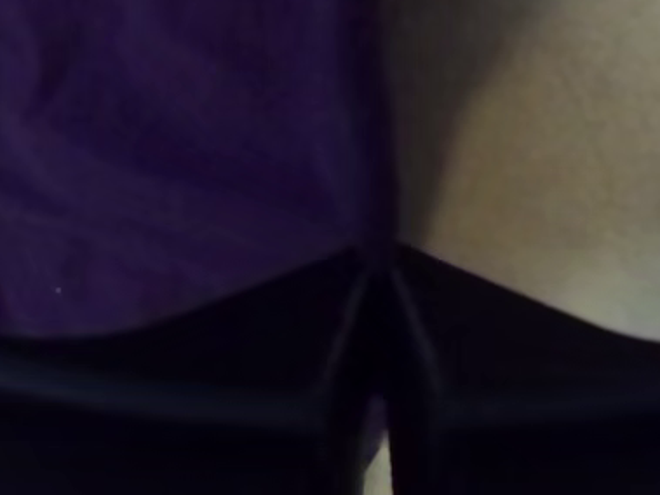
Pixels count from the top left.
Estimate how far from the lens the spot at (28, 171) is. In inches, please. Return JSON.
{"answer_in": 6.8}
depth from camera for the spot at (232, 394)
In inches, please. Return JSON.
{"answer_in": 1.7}
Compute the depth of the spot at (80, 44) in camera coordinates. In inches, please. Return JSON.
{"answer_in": 5.6}
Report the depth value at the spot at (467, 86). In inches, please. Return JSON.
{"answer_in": 4.3}
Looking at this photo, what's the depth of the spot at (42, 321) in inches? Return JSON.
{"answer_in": 8.5}
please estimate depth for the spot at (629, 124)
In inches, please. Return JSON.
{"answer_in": 3.9}
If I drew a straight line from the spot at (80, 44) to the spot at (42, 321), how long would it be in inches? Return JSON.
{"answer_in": 4.7}
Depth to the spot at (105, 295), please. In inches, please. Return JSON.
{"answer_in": 7.3}
